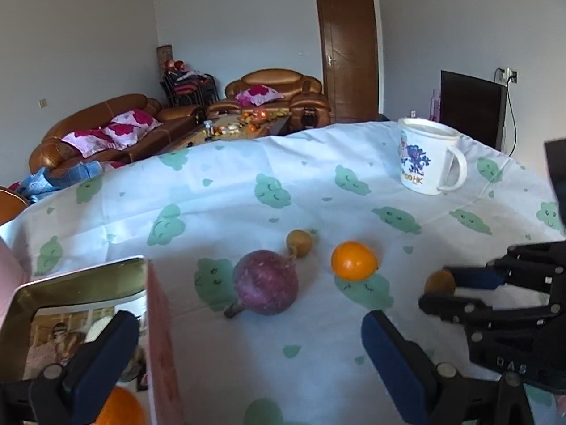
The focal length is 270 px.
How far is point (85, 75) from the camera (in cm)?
233.9
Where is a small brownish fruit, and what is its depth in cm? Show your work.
Location: (299, 241)
Edges: (298, 229), (302, 257)
Span in the image = √((302 − 298)² + (257 − 229)²) = 28 px
Physical span ≈ 2.7 cm
Distance = focal length × physical span / span in the image = 270 × 2.7 / 28 = 26.0 cm
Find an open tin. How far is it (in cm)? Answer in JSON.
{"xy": [78, 283], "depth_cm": 21.1}
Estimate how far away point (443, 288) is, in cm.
16.0
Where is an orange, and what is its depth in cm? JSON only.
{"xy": [354, 260], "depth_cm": 21.4}
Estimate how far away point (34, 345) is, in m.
0.183
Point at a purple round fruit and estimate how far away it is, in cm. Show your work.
Location: (266, 281)
Edges: (233, 284), (298, 280)
Span in the image = √((298 − 233)² + (284 − 280)²) = 65 px
Physical span ≈ 4.7 cm
Distance = focal length × physical span / span in the image = 270 × 4.7 / 65 = 19.5 cm
